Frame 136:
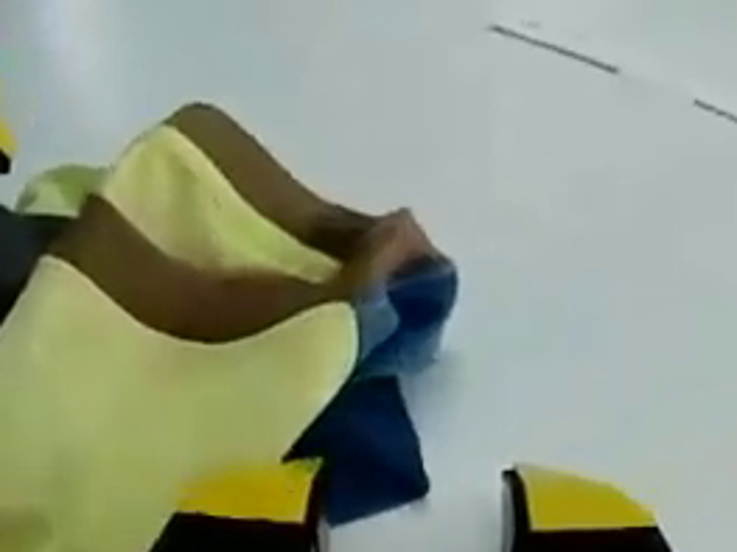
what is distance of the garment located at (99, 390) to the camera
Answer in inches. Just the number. 4.4
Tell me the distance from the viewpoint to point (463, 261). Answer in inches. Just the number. 8.1
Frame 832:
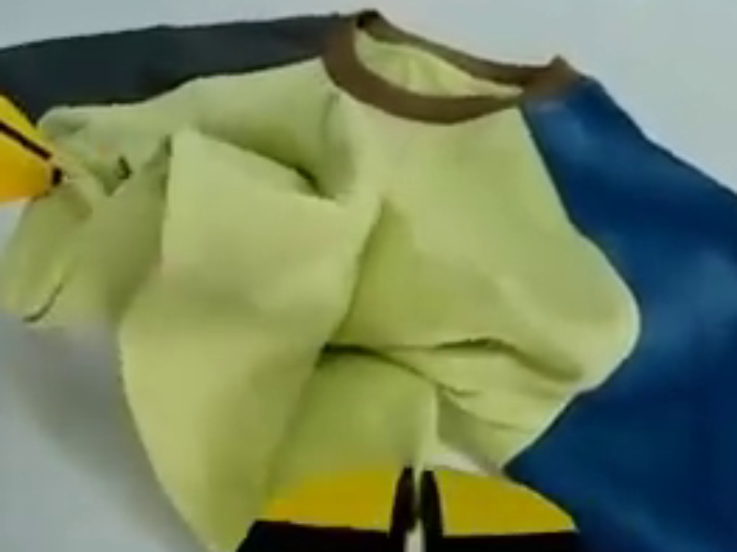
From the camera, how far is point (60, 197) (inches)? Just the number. 6.8
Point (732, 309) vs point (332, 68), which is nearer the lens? point (732, 309)
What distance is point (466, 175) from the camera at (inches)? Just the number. 9.5
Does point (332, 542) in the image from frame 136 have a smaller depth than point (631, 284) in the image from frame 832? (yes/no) Yes.
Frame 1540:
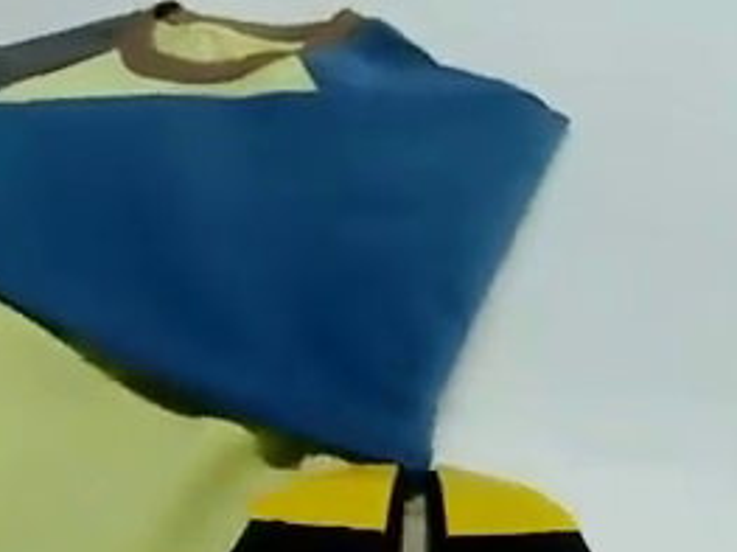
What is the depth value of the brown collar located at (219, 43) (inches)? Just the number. 10.6
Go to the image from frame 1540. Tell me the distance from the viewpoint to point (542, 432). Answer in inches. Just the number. 5.0
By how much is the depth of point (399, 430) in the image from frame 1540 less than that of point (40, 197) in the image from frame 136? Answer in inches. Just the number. 2.2
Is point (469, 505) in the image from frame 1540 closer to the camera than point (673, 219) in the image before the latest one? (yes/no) Yes.
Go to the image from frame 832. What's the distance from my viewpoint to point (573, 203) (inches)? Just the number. 8.9
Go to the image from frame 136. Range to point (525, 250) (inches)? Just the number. 8.2
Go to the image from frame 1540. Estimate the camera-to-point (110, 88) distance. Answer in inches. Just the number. 9.7
